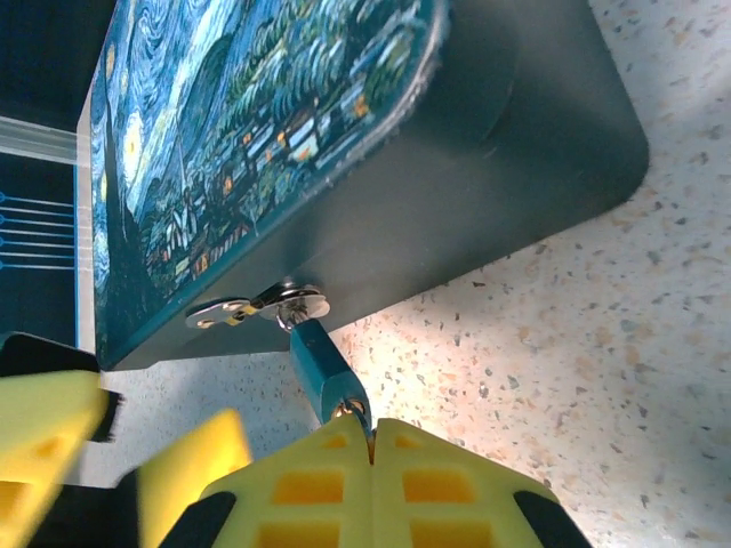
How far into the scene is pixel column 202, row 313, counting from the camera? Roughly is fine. 106 millimeters
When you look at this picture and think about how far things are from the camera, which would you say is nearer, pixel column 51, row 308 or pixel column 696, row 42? pixel column 696, row 42
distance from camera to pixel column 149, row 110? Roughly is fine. 131 millimeters
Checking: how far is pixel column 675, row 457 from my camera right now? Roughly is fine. 91 millimeters
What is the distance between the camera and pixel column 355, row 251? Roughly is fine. 93 millimeters
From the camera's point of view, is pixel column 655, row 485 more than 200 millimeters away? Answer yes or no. no
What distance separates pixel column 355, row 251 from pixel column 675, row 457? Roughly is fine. 78 millimeters
